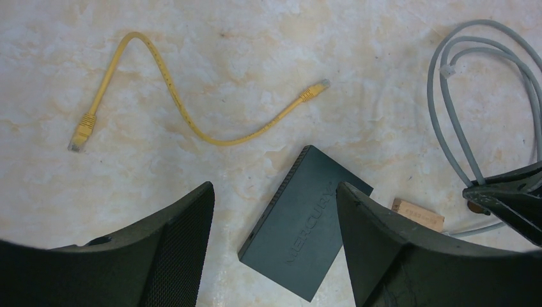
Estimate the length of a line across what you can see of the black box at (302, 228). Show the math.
True size ≈ 15.7 cm
Endpoints: (272, 279), (340, 165)
Size in pixels = √((340 − 272)² + (279 − 165)²) = 133 px
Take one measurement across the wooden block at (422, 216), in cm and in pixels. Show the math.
True size ≈ 8.0 cm
Endpoints: (392, 204), (443, 225)
Size in pixels = √((443 − 392)² + (225 − 204)²) = 55 px
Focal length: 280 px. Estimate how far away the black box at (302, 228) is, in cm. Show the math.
Distance from the camera = focal length × true size / size in pixels = 280 × 15.7 / 133 = 33.1 cm
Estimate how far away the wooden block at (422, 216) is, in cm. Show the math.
Distance from the camera = focal length × true size / size in pixels = 280 × 8.0 / 55 = 40.7 cm
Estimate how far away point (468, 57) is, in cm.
42.7
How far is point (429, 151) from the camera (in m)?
0.401
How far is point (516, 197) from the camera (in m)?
0.250
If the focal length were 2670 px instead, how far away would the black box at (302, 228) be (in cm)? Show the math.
Distance from the camera = focal length × true size / size in pixels = 2670 × 15.7 / 133 = 315.2 cm
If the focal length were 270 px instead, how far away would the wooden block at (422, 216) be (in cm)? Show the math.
Distance from the camera = focal length × true size / size in pixels = 270 × 8.0 / 55 = 39.3 cm
